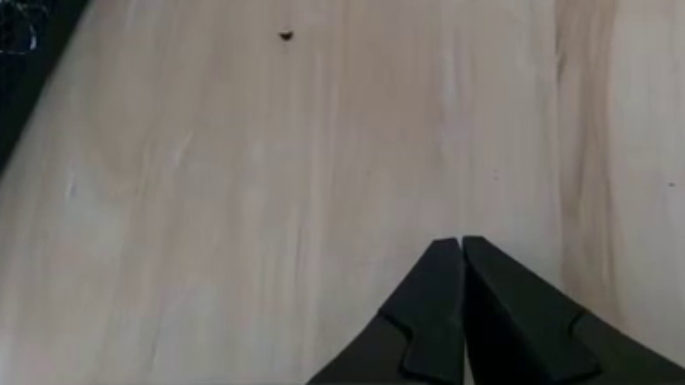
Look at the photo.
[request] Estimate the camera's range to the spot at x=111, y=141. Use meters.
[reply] 0.14 meters.
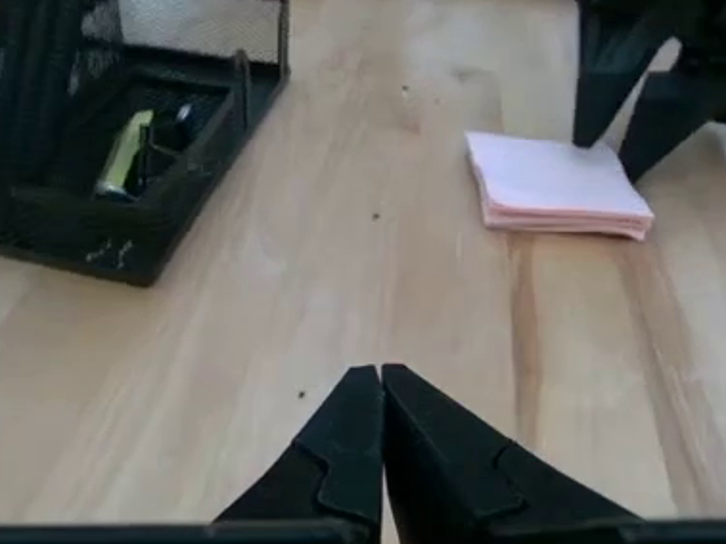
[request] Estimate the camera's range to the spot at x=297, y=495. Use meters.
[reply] 0.06 meters.
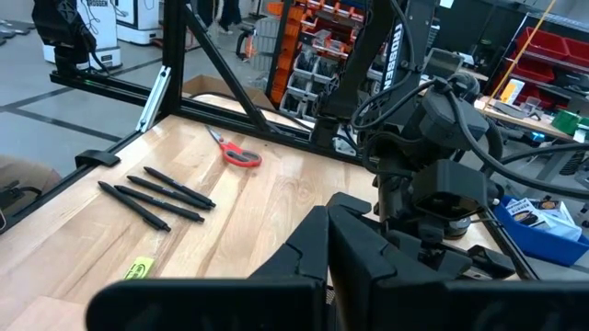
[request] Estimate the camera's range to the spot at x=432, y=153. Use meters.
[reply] 0.30 meters.
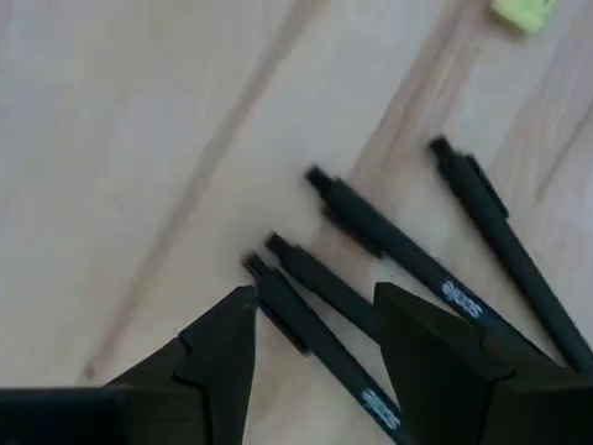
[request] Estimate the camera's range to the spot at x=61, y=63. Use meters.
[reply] 0.12 meters.
